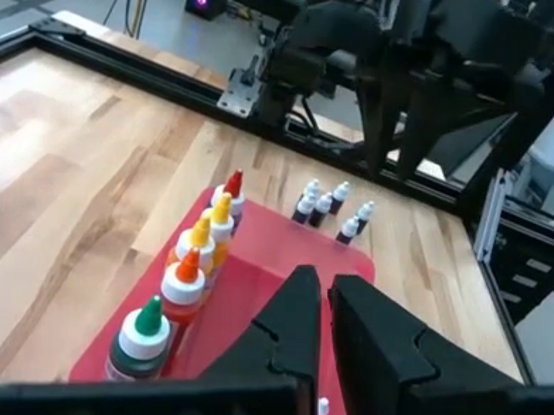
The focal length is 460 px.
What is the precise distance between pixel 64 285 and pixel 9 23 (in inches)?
109.80

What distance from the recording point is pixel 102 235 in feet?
1.459

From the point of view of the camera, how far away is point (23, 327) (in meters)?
0.344

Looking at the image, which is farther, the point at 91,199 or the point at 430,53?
the point at 91,199

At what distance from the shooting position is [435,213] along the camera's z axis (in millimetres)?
749

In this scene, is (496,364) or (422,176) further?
(422,176)

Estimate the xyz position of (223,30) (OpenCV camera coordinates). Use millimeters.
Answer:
(-431, -1421, 3689)

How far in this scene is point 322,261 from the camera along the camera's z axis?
500 millimetres

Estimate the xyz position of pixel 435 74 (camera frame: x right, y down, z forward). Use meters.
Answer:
(0.107, -0.090, 0.307)

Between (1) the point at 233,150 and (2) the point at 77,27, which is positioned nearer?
(1) the point at 233,150

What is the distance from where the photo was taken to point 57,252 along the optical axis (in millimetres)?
409

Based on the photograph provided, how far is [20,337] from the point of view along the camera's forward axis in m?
0.338

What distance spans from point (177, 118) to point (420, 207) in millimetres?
405

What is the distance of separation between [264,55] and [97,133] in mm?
260

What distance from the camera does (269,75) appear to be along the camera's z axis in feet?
2.170

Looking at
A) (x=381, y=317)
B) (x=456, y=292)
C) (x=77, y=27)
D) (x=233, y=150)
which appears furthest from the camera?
(x=77, y=27)

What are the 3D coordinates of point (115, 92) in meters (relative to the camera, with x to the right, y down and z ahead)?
(-0.231, -0.165, 0.662)

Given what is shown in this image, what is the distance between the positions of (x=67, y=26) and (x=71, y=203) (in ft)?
1.341

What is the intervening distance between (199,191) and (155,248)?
0.396 feet

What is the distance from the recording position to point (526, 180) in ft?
8.239

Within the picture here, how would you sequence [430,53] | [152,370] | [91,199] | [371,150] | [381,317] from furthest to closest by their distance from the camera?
1. [91,199]
2. [371,150]
3. [430,53]
4. [152,370]
5. [381,317]

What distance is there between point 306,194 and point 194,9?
3.567 m

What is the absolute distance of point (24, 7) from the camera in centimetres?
280.8
